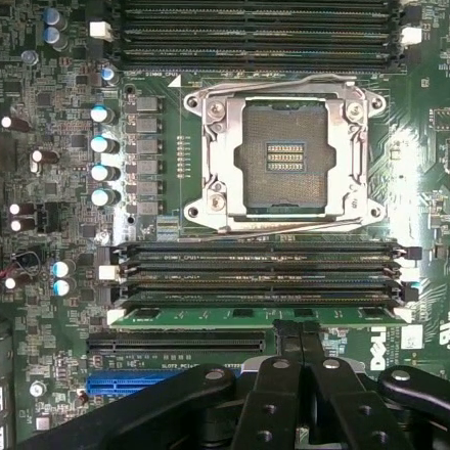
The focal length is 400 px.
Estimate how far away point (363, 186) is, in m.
0.205
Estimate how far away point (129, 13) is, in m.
0.198
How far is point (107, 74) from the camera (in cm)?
19.8
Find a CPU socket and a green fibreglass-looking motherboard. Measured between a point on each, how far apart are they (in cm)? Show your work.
CPU socket: at (285, 143), depth ~ 20.4 cm
Green fibreglass-looking motherboard: at (187, 71), depth ~ 20.4 cm
Difference across the image ~ 6.2 cm
Depth difference = 20.4 - 20.4 = 0.0 cm
Distance = sqrt(difference across the image**2 + depth difference**2) = sqrt(6.2**2 + 0.0**2) = 6.2 cm
